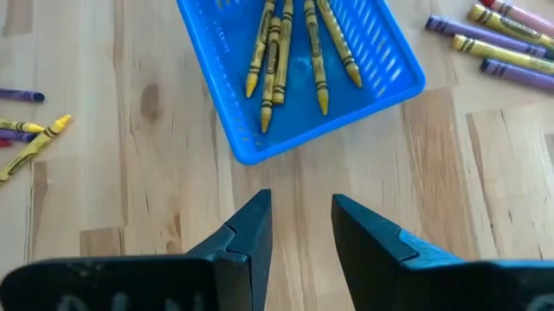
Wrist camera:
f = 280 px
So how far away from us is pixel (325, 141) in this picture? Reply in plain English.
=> I'd estimate 8.3 inches.
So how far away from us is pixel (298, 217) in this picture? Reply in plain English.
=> I'd estimate 8.1 inches.
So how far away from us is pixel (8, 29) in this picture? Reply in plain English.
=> I'd estimate 10.5 inches.
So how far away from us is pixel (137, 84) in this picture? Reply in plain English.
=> I'd estimate 9.4 inches.
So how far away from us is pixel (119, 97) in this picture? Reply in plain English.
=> I'd estimate 9.5 inches.
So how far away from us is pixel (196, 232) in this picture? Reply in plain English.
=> I'd estimate 8.4 inches.
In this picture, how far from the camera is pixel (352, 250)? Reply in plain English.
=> Somewhere near 3.3 inches.
